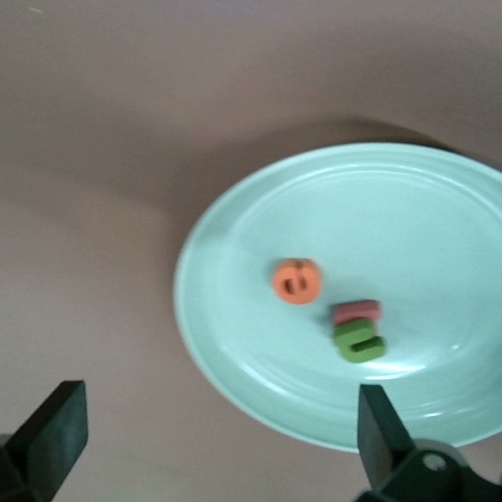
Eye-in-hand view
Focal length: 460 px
**Would you need to slide right to line up with the green plate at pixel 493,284? Answer yes or no.**
yes

**tell me up or down in the wrist image to point at the green plate**
up

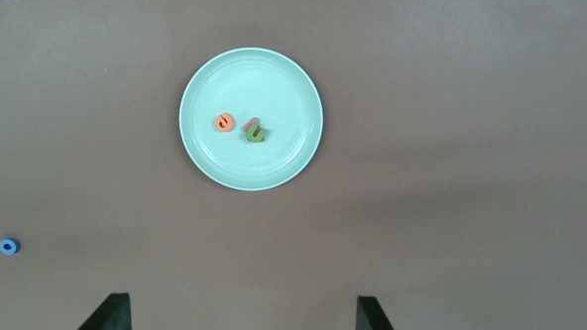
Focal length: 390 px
**Would you need to slide right to line up with the green plate at pixel 280,103? Answer yes or no.**
yes

**tell me up or down in the wrist image to point at the green plate at pixel 280,103**
up

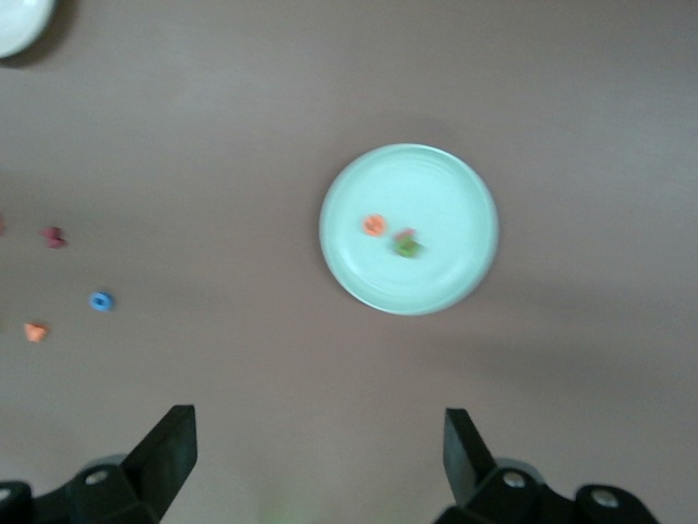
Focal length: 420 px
**Would you need to slide right to line up with the mint-green plate at pixel 436,284? Answer yes or no.**
yes

